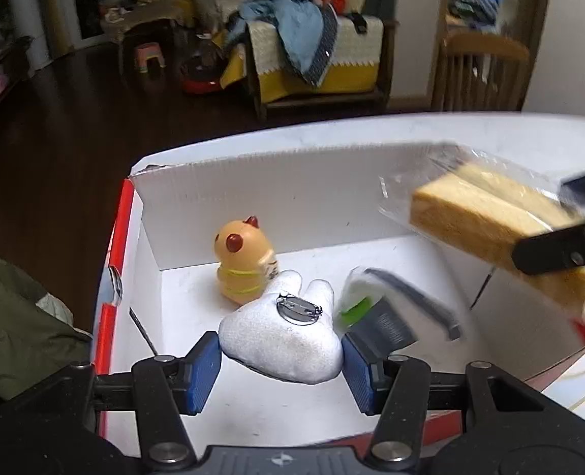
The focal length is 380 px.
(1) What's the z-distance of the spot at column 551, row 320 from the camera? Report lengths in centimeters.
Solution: It's roughly 21 centimeters from the lens.
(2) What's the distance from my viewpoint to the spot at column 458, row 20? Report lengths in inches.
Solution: About 118 inches.
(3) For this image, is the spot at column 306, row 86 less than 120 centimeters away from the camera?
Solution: no
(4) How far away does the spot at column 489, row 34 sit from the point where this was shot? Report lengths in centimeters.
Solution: Depth: 103 centimeters.
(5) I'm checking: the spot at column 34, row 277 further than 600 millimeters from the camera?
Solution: yes
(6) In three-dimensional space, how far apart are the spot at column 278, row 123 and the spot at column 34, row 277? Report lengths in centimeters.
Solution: It's about 143 centimeters.
